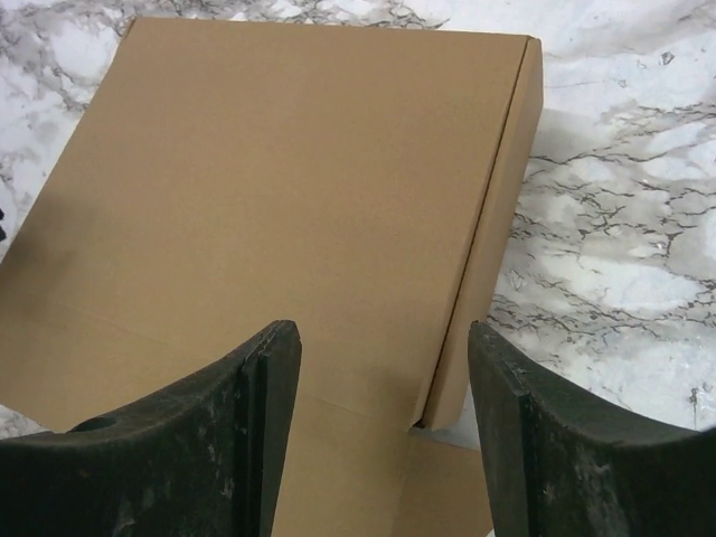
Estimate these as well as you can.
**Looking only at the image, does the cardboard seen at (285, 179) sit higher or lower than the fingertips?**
higher

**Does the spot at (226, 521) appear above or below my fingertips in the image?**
below

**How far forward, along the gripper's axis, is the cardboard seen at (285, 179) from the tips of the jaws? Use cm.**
10.2

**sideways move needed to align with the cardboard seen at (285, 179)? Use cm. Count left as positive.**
4.9

